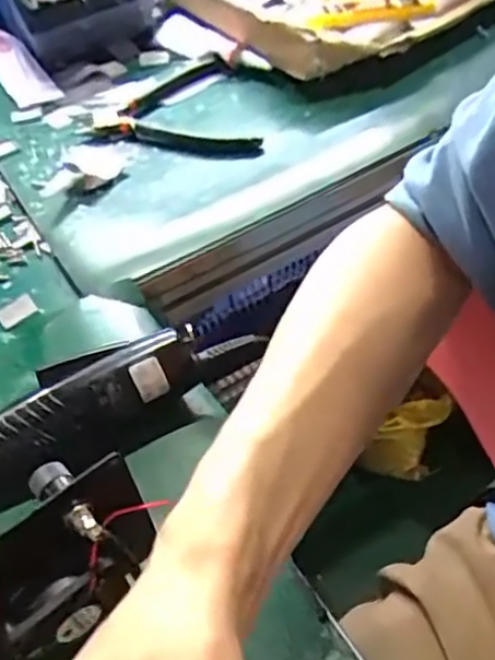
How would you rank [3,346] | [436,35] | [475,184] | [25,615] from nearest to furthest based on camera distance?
[25,615]
[475,184]
[3,346]
[436,35]

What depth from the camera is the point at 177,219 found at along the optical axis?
52.1 cm

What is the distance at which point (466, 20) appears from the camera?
0.60 m

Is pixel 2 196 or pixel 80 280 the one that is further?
pixel 2 196

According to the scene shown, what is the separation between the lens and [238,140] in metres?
0.55

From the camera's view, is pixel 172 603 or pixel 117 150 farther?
pixel 117 150

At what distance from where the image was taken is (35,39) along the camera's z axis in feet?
1.95

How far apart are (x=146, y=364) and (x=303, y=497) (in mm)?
148

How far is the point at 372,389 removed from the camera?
0.31 m

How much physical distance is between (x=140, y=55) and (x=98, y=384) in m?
0.38

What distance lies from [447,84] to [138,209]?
26.3cm

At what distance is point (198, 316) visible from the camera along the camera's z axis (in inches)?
20.94

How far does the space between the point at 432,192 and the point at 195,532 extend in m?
0.20

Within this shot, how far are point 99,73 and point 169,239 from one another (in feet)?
0.65

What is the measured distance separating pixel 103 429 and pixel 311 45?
33.7 cm

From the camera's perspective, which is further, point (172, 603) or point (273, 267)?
point (273, 267)

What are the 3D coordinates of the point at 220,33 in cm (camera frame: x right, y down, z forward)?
(-2.2, -24.6, 63.3)

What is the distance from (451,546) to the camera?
1.420ft

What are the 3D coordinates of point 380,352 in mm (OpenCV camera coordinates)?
(59, 11, 309)

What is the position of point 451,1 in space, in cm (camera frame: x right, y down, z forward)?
(16.7, -26.2, 60.8)

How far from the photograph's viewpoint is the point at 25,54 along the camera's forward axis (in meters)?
0.64

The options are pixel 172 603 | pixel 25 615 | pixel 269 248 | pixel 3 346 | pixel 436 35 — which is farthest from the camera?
pixel 436 35

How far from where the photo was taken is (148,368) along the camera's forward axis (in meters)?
0.38
